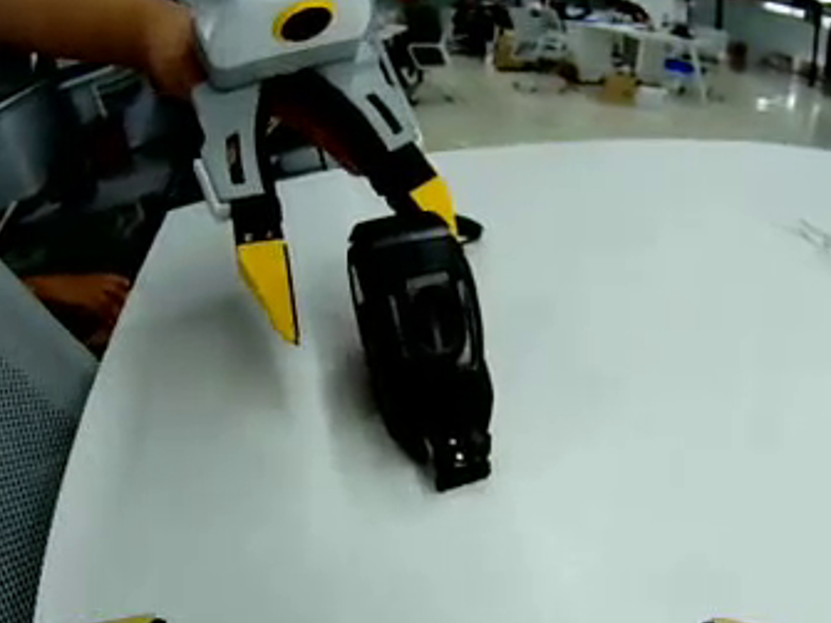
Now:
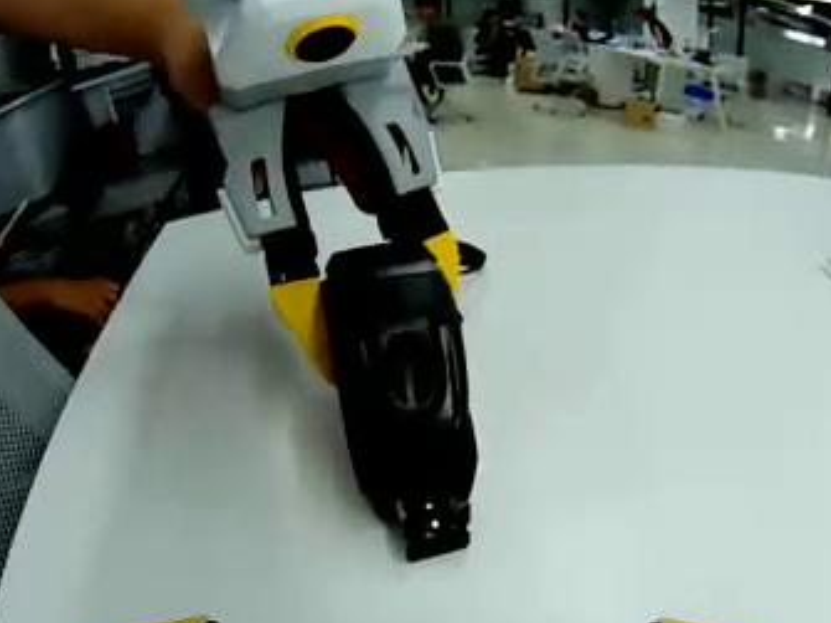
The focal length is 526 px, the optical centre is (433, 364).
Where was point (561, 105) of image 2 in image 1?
[541, 82]
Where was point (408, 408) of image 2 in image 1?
[436, 352]
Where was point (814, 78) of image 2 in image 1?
[795, 49]
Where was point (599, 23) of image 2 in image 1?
[576, 0]
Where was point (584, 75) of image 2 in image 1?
[563, 52]
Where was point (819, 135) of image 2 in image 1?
[801, 105]
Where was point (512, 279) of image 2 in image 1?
[505, 249]
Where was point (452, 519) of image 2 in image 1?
[475, 452]
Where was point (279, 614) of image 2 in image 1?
[324, 548]
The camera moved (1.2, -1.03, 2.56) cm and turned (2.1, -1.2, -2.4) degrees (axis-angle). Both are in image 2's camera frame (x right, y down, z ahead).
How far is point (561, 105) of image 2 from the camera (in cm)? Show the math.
In image 1: (541, 82)
Lens distortion: too large to triangulate
Estimated depth ≈ 391.6 cm
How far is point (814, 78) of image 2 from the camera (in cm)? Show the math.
In image 1: (795, 49)
Lens distortion: too large to triangulate
Estimated depth ≈ 363.2 cm
